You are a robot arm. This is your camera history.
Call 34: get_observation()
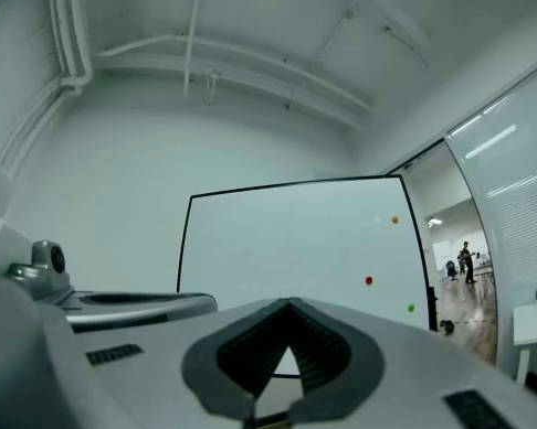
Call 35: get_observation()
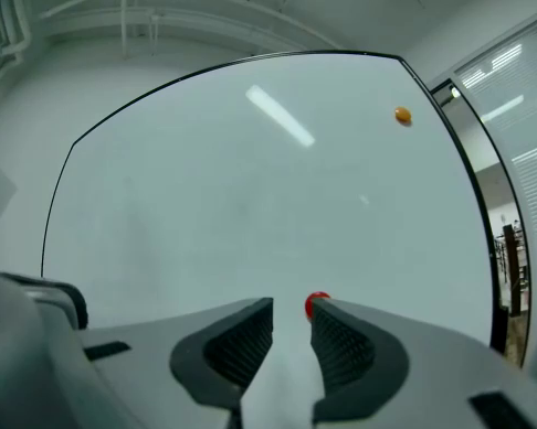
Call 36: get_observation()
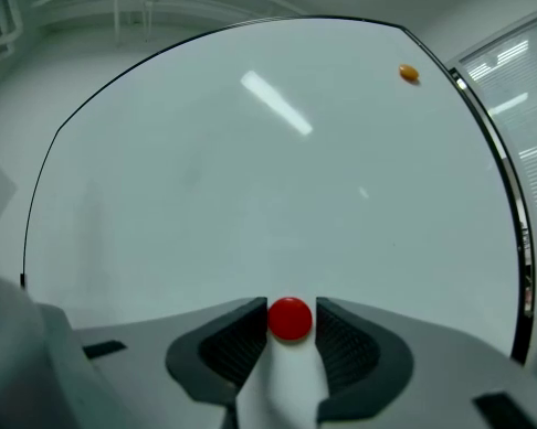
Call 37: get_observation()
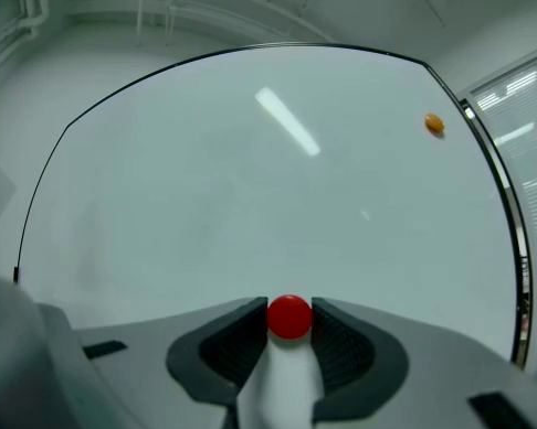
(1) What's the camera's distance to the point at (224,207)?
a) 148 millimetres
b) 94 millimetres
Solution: a
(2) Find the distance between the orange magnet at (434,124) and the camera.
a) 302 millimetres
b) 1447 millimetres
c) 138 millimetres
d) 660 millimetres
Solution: c
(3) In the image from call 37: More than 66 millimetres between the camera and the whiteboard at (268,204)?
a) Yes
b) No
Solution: a
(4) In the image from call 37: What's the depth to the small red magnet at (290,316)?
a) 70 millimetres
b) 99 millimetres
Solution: b
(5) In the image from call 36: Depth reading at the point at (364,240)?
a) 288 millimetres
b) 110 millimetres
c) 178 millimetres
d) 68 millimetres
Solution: b
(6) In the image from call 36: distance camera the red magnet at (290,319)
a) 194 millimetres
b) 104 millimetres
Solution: b
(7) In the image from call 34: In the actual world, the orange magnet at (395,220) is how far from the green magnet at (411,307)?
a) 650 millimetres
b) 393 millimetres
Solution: b
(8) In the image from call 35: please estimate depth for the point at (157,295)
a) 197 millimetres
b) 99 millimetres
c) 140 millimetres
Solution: a
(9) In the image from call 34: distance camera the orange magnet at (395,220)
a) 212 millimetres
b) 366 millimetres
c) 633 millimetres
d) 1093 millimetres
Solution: c
